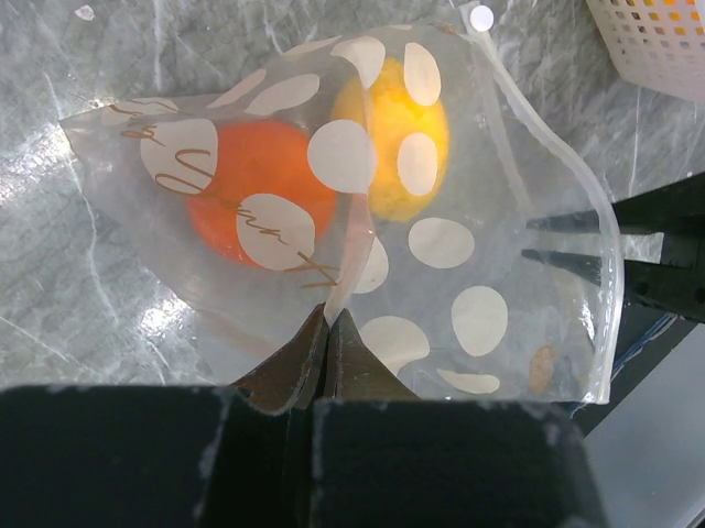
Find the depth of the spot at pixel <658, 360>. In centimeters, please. 49.0 centimeters
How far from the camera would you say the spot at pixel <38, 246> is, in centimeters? 22.1 centimeters
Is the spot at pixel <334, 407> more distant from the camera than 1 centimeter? Yes
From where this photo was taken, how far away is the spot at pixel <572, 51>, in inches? 12.4 inches
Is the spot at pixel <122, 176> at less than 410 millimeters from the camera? Yes
